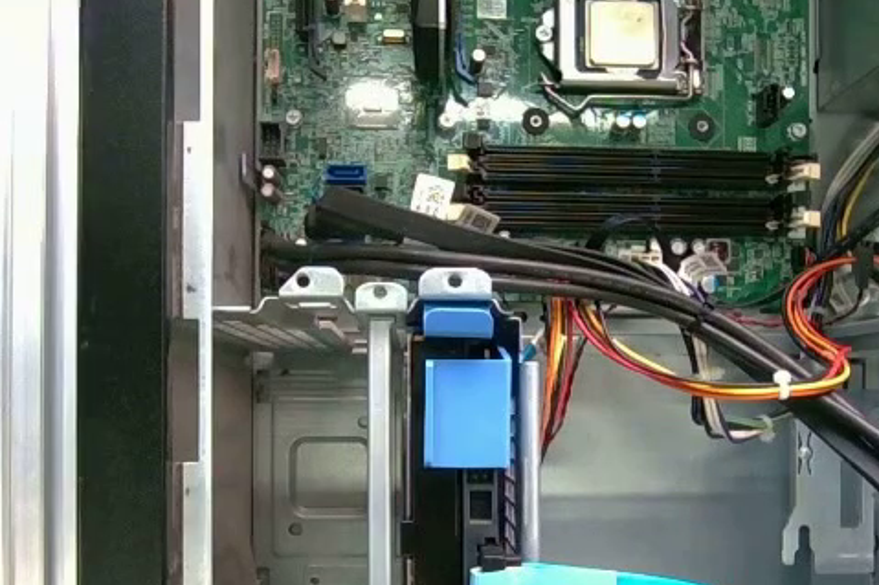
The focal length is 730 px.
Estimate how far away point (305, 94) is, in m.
0.31
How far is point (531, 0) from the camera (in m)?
0.32
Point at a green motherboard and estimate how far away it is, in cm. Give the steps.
Pixel: (342, 94)
Edge pixels: (259, 92), (808, 92)
Size in the image = 808 - 259 = 549 px
Real size: about 24.6 cm
Distance from the camera = focal length * real size / size in the image = 730 * 24.6 / 549 = 32.7 cm
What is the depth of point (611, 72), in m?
0.32
